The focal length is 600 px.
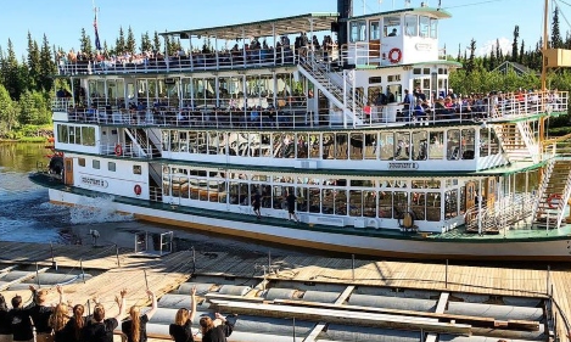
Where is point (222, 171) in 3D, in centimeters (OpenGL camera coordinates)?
(-286, 0, -2715)

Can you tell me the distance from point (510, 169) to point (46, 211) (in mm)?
26734

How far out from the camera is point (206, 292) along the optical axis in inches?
667

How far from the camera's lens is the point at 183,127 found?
27664mm

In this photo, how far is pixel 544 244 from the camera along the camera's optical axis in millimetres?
20154

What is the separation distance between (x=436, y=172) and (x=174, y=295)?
9.96 meters

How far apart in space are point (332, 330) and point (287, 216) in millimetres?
11642

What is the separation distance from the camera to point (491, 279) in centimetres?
1710

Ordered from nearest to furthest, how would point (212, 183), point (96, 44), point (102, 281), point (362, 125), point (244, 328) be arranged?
point (244, 328)
point (102, 281)
point (362, 125)
point (212, 183)
point (96, 44)

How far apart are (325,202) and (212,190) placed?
6.27 m

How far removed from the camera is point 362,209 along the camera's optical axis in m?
22.9

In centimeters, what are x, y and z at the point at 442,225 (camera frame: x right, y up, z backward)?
(562, -196, -2121)

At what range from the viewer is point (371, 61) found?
23.5 meters

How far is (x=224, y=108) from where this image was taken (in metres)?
28.0

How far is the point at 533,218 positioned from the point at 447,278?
6322mm

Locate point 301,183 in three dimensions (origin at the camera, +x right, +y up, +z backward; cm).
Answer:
(65, -50, -2455)

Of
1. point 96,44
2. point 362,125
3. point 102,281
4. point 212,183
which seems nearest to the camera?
point 102,281

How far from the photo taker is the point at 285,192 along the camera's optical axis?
993 inches

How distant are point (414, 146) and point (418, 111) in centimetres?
134

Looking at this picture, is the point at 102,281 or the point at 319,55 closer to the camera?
the point at 102,281

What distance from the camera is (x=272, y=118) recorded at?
2490 centimetres

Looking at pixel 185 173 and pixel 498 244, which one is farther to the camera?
pixel 185 173
